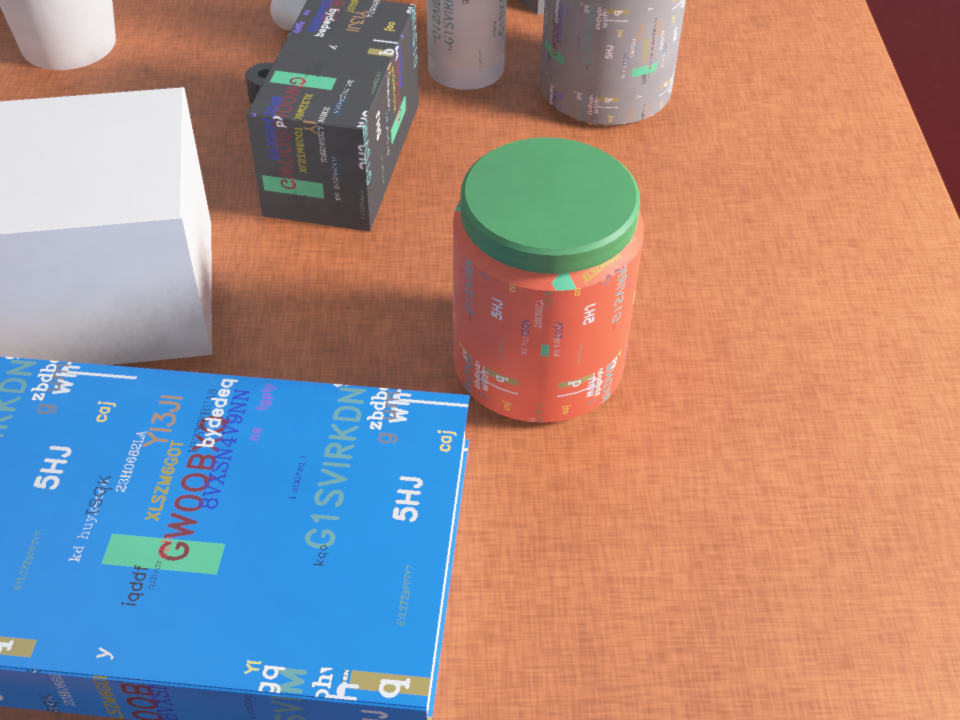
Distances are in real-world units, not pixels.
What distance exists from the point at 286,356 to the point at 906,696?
0.341m

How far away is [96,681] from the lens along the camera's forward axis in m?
0.492

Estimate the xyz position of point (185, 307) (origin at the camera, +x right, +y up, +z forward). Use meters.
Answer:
(-0.148, 0.026, 0.623)

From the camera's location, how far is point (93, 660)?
0.494m

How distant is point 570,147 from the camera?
22.99 inches

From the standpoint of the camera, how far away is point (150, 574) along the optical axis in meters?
0.521

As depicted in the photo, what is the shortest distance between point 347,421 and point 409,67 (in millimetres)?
272

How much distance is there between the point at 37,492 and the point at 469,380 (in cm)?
20.9

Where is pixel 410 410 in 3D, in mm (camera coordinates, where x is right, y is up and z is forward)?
(-33, -24, 583)

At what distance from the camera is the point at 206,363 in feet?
2.125

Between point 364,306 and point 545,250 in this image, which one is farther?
point 364,306

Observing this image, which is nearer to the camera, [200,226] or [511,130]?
[200,226]

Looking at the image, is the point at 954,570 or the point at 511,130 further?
the point at 511,130

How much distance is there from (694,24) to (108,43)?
40.1 centimetres

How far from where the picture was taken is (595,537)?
1.896 feet

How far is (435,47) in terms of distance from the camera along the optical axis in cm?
79.8

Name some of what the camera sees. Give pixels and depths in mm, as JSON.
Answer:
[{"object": "box", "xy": [335, 112], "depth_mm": 671}]

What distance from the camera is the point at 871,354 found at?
0.658m
